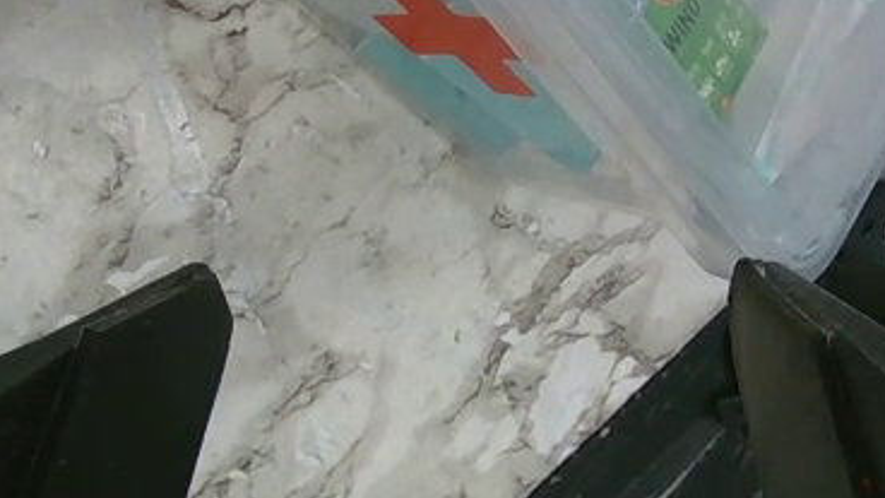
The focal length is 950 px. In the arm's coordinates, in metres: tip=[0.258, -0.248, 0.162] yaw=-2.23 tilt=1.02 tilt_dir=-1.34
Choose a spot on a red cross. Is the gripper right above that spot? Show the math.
Red cross: pixel (453, 32)
Spot straight below the gripper: (94, 179)
Error right in the image ≈ 0.072 m
Error up in the image ≈ 0.038 m
Image right, in the arm's axes = (cos(yaw), sin(yaw)) = (cos(-2.23), sin(-2.23)) = (-0.612, -0.790)
Image up, in the arm's axes = (-sin(yaw), cos(yaw)) = (0.790, -0.612)
Move = error right · image right + error up · image up = 0.072 · (-0.612, -0.790) + 0.038 · (0.790, -0.612) = (-0.014, -0.080) m
New position = tip + move = (0.258, -0.248) + (-0.014, -0.080) = (0.244, -0.328) m
Distance to move = √((-0.014)² + (-0.080)²) = 0.081 m
Lined up (within 0.02 m)? 0.081 ≥ 0.02, so no
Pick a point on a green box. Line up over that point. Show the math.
Green box: pixel (681, 3)
Spot straight below the gripper: (94, 179)
Error right in the image ≈ 0.086 m
Error up in the image ≈ 0.045 m
Image right, in the arm's axes = (cos(yaw), sin(yaw)) = (cos(-2.23), sin(-2.23)) = (-0.612, -0.790)
Image up, in the arm's axes = (-sin(yaw), cos(yaw)) = (0.790, -0.612)
Move = error right · image right + error up · image up = 0.086 · (-0.612, -0.790) + 0.045 · (0.790, -0.612) = (-0.017, -0.095) m
New position = tip + move = (0.258, -0.248) + (-0.017, -0.095) = (0.241, -0.343) m
Distance to move = √((-0.017)² + (-0.095)²) = 0.097 m
Lined up before moving (within 0.02 m)? 0.097 ≥ 0.02, so no
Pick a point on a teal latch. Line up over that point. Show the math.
Teal latch: pixel (477, 99)
Spot straight below the gripper: (94, 179)
Error right in the image ≈ 0.103 m
Error up in the image ≈ 0.018 m
Image right, in the arm's axes = (cos(yaw), sin(yaw)) = (cos(-2.23), sin(-2.23)) = (-0.612, -0.790)
Image up, in the arm's axes = (-sin(yaw), cos(yaw)) = (0.790, -0.612)
Move = error right · image right + error up · image up = 0.103 · (-0.612, -0.790) + 0.018 · (0.790, -0.612) = (-0.049, -0.092) m
New position = tip + move = (0.258, -0.248) + (-0.049, -0.092) = (0.209, -0.340) m
Distance to move = √((-0.049)² + (-0.092)²) = 0.104 m
Lined up before moving (within 0.02 m)? 0.104 ≥ 0.02, so no
